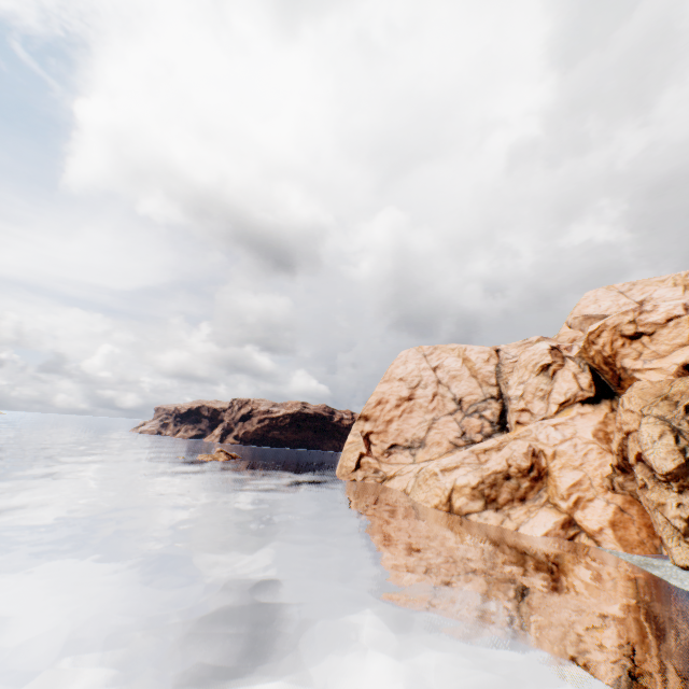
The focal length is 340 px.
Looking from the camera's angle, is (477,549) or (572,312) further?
(572,312)

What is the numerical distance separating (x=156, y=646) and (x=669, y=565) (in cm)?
3291

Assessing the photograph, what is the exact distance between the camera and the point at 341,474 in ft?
187

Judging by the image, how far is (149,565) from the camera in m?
19.6

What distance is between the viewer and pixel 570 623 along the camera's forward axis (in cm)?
1664

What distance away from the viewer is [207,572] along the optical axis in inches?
760

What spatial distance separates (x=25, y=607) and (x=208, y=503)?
20446 millimetres

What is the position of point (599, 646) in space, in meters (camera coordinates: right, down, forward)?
(11.06, 13.12, 14.97)

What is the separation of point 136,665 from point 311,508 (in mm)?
24688

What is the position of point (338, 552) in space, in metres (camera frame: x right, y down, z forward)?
(-0.41, 14.34, 23.72)

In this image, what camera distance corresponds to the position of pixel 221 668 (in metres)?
12.1

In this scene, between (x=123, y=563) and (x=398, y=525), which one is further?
(x=398, y=525)

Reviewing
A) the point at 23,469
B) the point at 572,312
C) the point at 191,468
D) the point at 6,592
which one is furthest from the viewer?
the point at 572,312

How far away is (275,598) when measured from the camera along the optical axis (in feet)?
56.0

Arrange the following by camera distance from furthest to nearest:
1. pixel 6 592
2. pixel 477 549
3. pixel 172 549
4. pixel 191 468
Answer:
pixel 191 468
pixel 477 549
pixel 172 549
pixel 6 592

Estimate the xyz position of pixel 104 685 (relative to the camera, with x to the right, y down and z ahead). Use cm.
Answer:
(-762, 1084, 1096)

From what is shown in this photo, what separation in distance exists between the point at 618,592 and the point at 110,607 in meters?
27.4

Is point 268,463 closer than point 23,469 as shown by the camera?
No

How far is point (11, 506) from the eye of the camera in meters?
29.0

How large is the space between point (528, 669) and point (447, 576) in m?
8.11

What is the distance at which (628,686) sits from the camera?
12.6 metres

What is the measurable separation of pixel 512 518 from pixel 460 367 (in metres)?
38.0

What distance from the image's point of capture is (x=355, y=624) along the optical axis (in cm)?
1522
